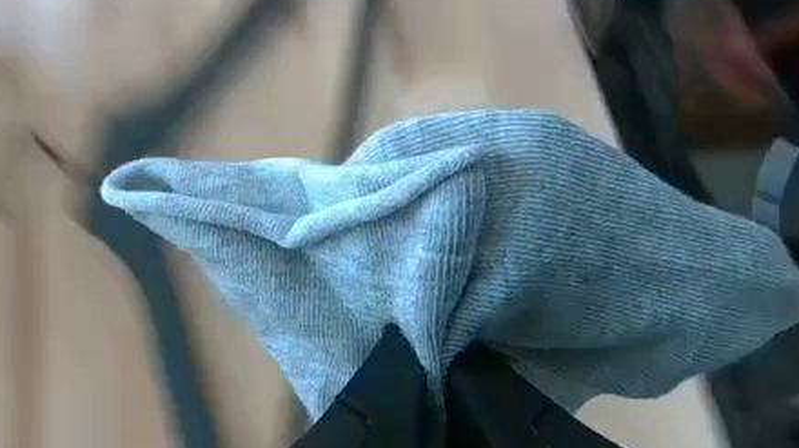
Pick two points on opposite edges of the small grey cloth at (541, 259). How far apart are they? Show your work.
Actual size ≈ 11.3 cm
Endpoints: (204, 269), (787, 252)
Size in pixels = √((787 - 204)² + (269 - 252)²) = 583 px
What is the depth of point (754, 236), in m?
0.11
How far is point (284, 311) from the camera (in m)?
0.11
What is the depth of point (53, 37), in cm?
38.0
